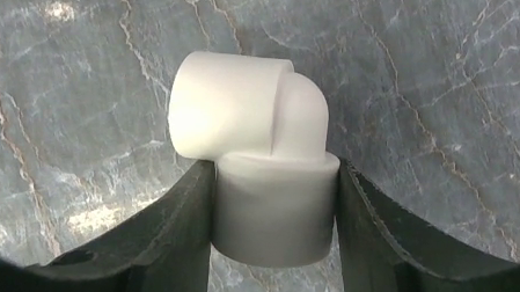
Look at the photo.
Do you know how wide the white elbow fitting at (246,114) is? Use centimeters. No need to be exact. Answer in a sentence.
The white elbow fitting at (246,114) has a width of 5 centimeters.

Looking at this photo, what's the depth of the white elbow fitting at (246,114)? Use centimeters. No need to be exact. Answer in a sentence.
The camera's distance to the white elbow fitting at (246,114) comes out to 13 centimeters.

